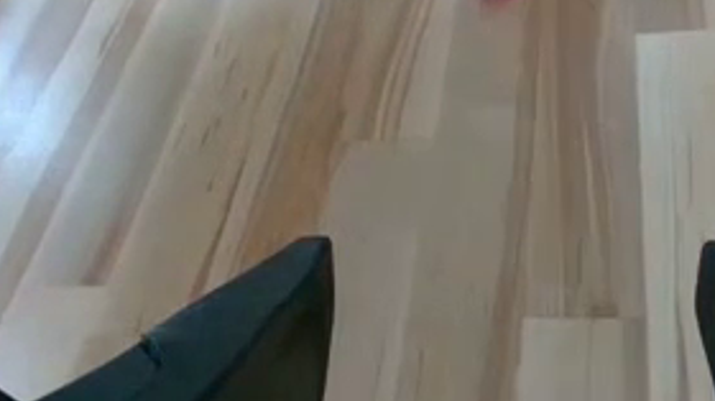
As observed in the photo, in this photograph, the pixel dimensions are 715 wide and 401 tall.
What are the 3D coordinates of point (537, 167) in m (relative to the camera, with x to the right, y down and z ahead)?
(0.074, -0.014, 0.334)

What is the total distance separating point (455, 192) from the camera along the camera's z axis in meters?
0.339

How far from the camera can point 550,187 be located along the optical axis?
32.6 cm

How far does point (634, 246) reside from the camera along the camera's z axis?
0.983 ft

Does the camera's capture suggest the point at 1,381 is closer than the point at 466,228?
No

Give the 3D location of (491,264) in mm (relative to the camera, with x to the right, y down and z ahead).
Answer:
(52, 24, 314)

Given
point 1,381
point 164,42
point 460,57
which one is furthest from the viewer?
point 164,42

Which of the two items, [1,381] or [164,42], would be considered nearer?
[1,381]

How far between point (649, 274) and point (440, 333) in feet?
0.258

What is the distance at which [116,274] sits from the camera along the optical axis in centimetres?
36.6

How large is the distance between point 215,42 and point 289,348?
1.239 ft

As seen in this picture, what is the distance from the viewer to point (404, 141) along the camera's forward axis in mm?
363

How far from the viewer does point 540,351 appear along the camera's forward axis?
28.8cm

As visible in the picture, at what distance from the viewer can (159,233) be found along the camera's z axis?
0.373 metres

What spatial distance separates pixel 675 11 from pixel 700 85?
0.048 m

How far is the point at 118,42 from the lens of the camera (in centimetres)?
46.7

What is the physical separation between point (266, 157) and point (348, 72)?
0.058 metres

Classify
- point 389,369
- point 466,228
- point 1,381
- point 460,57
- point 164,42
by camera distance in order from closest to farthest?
point 389,369 → point 466,228 → point 1,381 → point 460,57 → point 164,42

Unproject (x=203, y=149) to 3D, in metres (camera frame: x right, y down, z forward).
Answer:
(-0.071, -0.025, 0.397)

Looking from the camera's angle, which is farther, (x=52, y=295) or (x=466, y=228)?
(x=52, y=295)

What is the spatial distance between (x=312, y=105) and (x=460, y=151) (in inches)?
3.18

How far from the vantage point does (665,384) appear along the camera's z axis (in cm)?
26.7

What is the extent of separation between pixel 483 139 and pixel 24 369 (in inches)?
8.14
